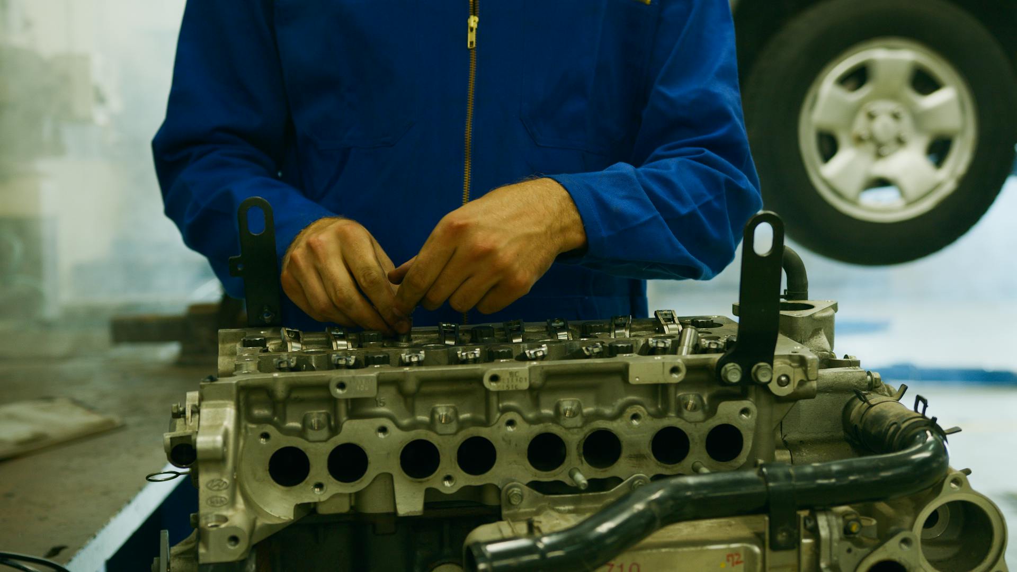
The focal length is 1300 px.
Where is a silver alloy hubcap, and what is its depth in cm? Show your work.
Position in the image: (888, 130)
Opposite edges: (852, 215), (922, 46)
Size in pixels = sqrt((922 - 852)**2 + (215 - 46)**2) = 183 px
True size ~ 35.9 cm
Depth = focal length * true size / size in pixels = 1300 * 35.9 / 183 = 255.0 cm
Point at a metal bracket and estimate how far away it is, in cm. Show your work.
Position in the image: (756, 309)
Opposite edges: (746, 382), (768, 211)
Size in pixels = sqrt((768 - 746)**2 + (382 - 211)**2) = 172 px
True size ~ 13.6 cm
Depth = focal length * true size / size in pixels = 1300 * 13.6 / 172 = 102.8 cm
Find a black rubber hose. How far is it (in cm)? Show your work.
Position in the image: (720, 500)
Opposite edges: (464, 561), (944, 447)
Size in pixels = sqrt((944 - 464)**2 + (561 - 447)**2) = 493 px
True size ~ 36.3 cm
Depth = focal length * true size / size in pixels = 1300 * 36.3 / 493 = 95.7 cm
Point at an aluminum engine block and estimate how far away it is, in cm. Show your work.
Position in the image: (540, 447)
Opposite edges: (168, 441), (998, 514)
Size in pixels = sqrt((998 - 168)**2 + (514 - 441)**2) = 833 px
True size ~ 67.3 cm
Depth = focal length * true size / size in pixels = 1300 * 67.3 / 833 = 105.0 cm
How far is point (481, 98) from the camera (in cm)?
134.7
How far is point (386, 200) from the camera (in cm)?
136.3
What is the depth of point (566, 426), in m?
1.048
